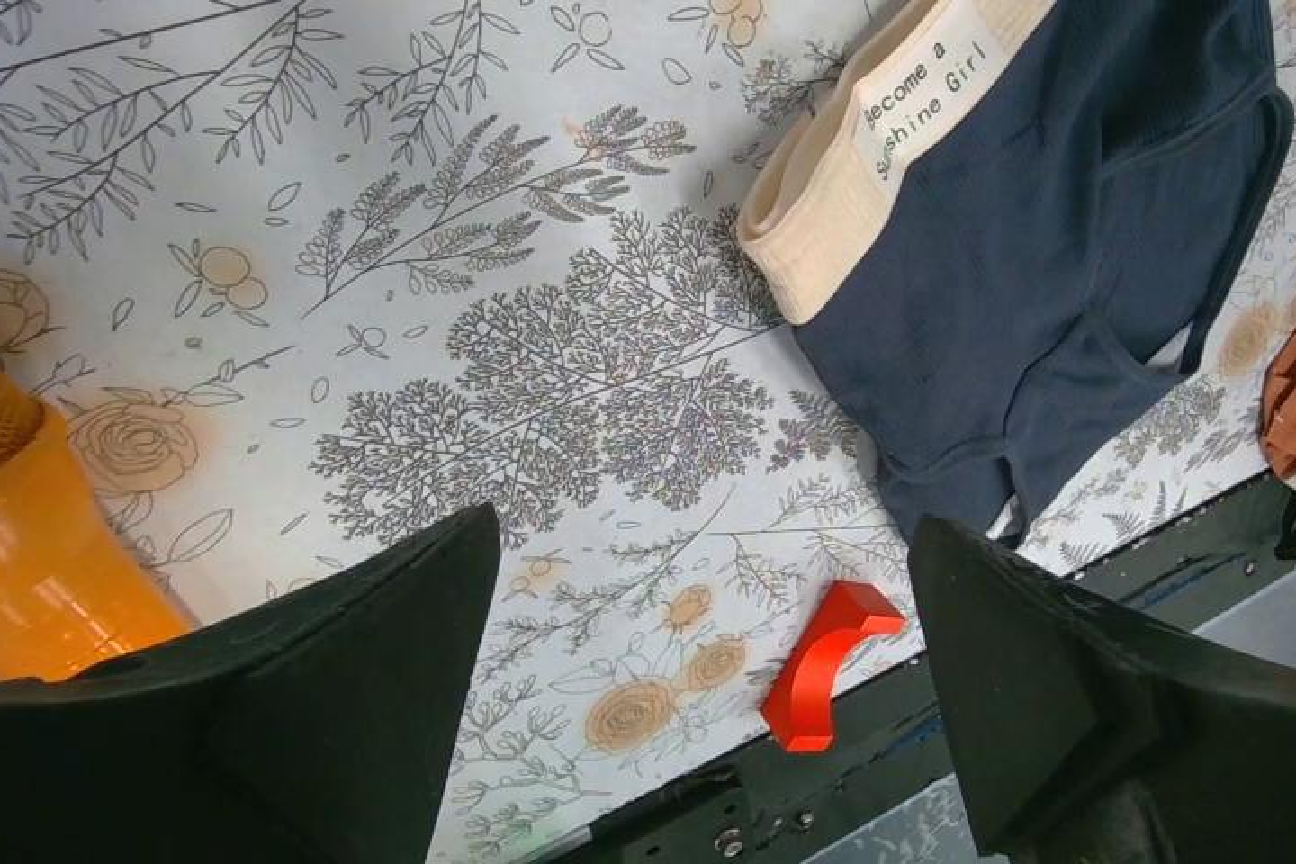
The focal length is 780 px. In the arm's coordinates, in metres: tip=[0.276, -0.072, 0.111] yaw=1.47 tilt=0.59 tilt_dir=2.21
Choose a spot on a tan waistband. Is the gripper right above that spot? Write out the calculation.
Tan waistband: at (816, 207)
Going straight down, the gripper lands at: (555, 358)
Gap right in the image ≈ 0.069 m
Gap up in the image ≈ 0.044 m
Image right, in the arm's axes = (cos(yaw), sin(yaw)) = (cos(1.47), sin(1.47)) = (0.101, 0.995)
Image up, in the arm's axes = (-sin(yaw), cos(yaw)) = (-0.995, 0.101)
Move = gap right × image right + gap up × image up = 0.069 × (0.101, 0.995) + 0.044 × (-0.995, 0.101) = (-0.037, 0.073) m
New position = tip + move = (0.276, -0.072) + (-0.037, 0.073) = (0.239, 0.001) m
Length of the move = √((-0.037)² + 0.073²) = 0.082 m
Lined up (within 0.02 m)? 0.082 ≥ 0.02, so no
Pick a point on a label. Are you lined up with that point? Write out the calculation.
Label: at (922, 90)
Going straight down, the gripper lands at: (555, 358)
Gap right in the image ≈ 0.113 m
Gap up in the image ≈ 0.072 m
Image right, in the arm's axes = (cos(yaw), sin(yaw)) = (cos(1.47), sin(1.47)) = (0.101, 0.995)
Image up, in the arm's axes = (-sin(yaw), cos(yaw)) = (-0.995, 0.101)
Move = gap right × image right + gap up × image up = 0.113 × (0.101, 0.995) + 0.072 × (-0.995, 0.101) = (-0.060, 0.120) m
New position = tip + move = (0.276, -0.072) + (-0.060, 0.120) = (0.216, 0.048) m
Length of the move = √((-0.060)² + 0.120²) = 0.134 m
Lined up (within 0.02 m)? 0.134 ≥ 0.02, so no
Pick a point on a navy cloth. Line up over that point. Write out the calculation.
Navy cloth: at (1059, 247)
Going straight down, the gripper lands at: (555, 358)
Gap right in the image ≈ 0.191 m
Gap up in the image ≈ 0.016 m
Image right, in the arm's axes = (cos(yaw), sin(yaw)) = (cos(1.47), sin(1.47)) = (0.101, 0.995)
Image up, in the arm's axes = (-sin(yaw), cos(yaw)) = (-0.995, 0.101)
Move = gap right × image right + gap up × image up = 0.191 × (0.101, 0.995) + 0.016 × (-0.995, 0.101) = (0.003, 0.192) m
New position = tip + move = (0.276, -0.072) + (0.003, 0.192) = (0.279, 0.120) m
Length of the move = √(0.003² + 0.192²) = 0.192 m
Lined up before moving (within 0.02 m)? 0.192 ≥ 0.02, so no
